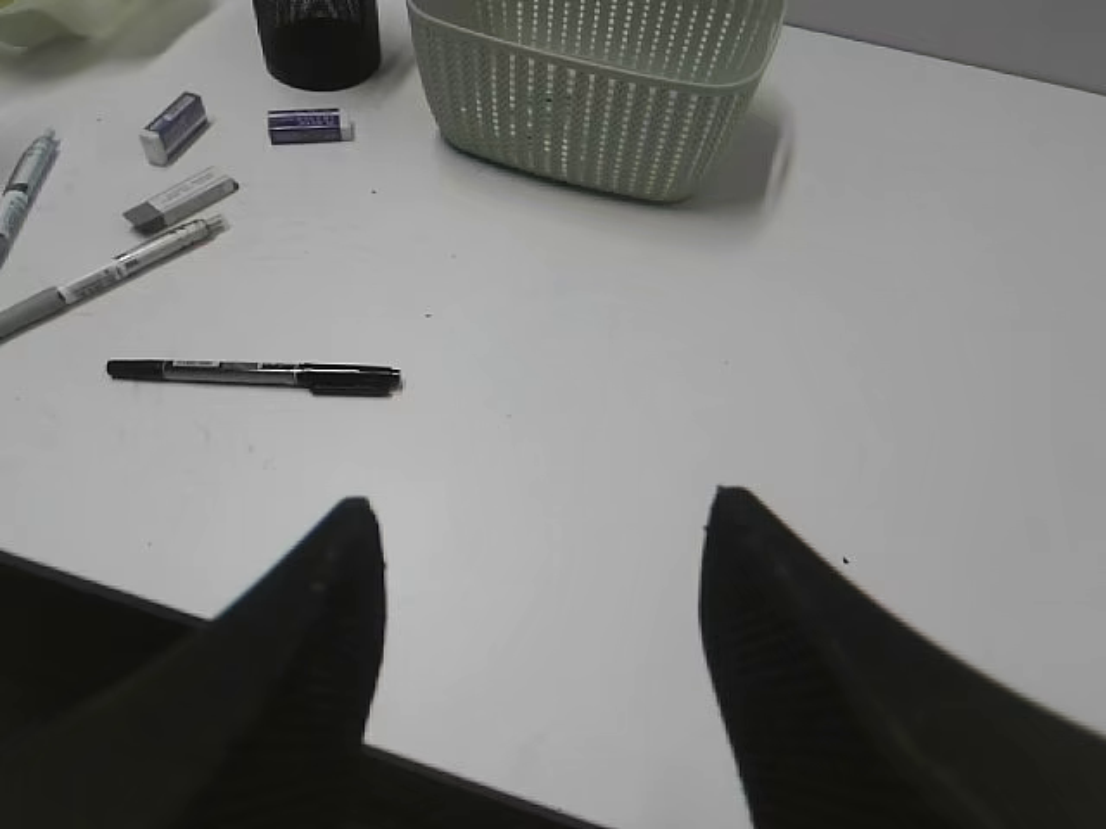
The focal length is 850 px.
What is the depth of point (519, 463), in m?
0.392
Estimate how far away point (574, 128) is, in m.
0.474
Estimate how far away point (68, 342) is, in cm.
41.7
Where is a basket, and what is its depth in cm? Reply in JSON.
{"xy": [588, 88], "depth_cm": 45.1}
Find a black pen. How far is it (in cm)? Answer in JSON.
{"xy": [253, 370], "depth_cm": 40.7}
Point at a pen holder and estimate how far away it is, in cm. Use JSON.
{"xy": [315, 35], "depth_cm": 53.1}
